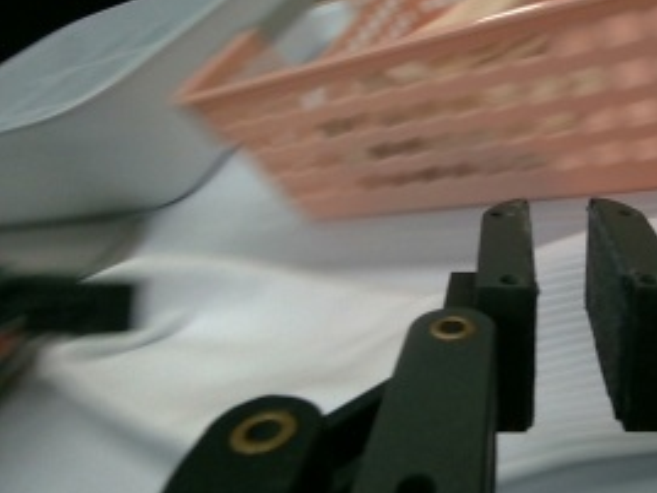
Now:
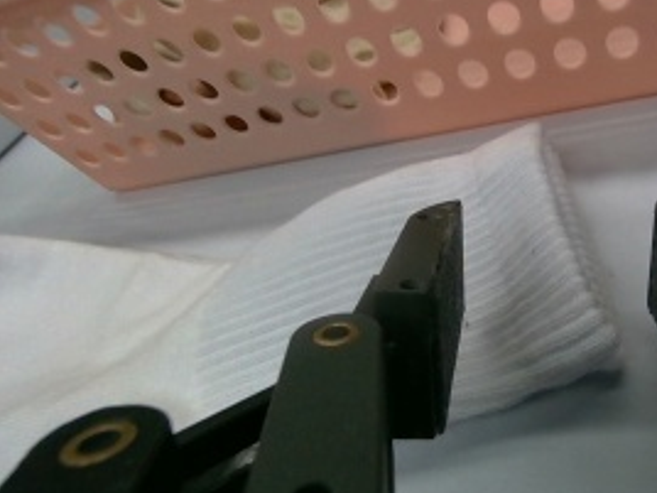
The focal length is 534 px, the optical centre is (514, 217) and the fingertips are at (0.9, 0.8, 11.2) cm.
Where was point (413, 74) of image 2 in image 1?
[598, 145]
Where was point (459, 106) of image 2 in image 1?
[633, 173]
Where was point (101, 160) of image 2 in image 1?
[303, 196]
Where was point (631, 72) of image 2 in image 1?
out of view
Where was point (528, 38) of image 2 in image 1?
out of view
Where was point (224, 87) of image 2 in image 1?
[428, 146]
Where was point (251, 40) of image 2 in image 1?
[463, 112]
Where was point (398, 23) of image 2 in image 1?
[594, 104]
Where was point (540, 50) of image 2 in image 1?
out of view
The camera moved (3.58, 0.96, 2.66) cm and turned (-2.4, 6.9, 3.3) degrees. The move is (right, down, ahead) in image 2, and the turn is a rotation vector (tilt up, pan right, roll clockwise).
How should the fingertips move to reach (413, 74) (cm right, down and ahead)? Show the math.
In image 1: (598, 145)
Lens distortion: small
Corrected for the turn = (598, 145) rotated by (2.4, -6.9, -3.3) degrees = (528, 120)
Disparity in x = 528 - 413 = 115 px
Pixels from centre = 528 - 514 = 14 px
Depth = (focal length * move right - pixels from centre * move ahead) / disparity = (534 * 3.58 - 14 * 2.66) / 115 = (1911.72 - 37.24) / 115 = 1874.48 / 115 = 16.3 cm
Right of the camera = (x - centre x) * depth / focal length = (413 - 514) * 16.3 / 534 = -3.1 cm
Down from the camera = (y - centre y) * depth / focal length = (74 - 217) * 16.3 / 534 = -4.4 cm
Offset = (right, down, depth) - fingertips = (-3.1, -4.4, 16.3) - (0.9, 0.8, 11.2) = (-4.0, -5.2, 5.1) cm
Between the fingers? no
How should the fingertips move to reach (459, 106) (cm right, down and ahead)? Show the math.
In image 1: (633, 173)
Lens distortion: small
Corrected for the turn = (633, 173) rotated by (2.4, -6.9, -3.3) degrees = (564, 147)
Disparity in x = 564 - 459 = 105 px
Pixels from centre = 564 - 514 = 50 px
Depth = (focal length * move right - pixels from centre * move ahead) / disparity = (534 * 3.58 - 50 * 2.66) / 105 = (1911.72 - 133) / 105 = 1778.72 / 105 = 16.9 cm
Right of the camera = (x - centre x) * depth / focal length = (459 - 514) * 16.9 / 534 = -1.7 cm
Down from the camera = (y - centre y) * depth / focal length = (106 - 217) * 16.9 / 534 = -3.5 cm
Offset = (right, down, depth) - fingertips = (-1.7, -3.5, 16.9) - (0.9, 0.8, 11.2) = (-2.6, -4.3, 5.7) cm
Between the fingers? no
